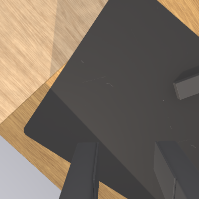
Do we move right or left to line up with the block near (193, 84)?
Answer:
right
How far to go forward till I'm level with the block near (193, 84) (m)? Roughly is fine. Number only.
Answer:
0.25
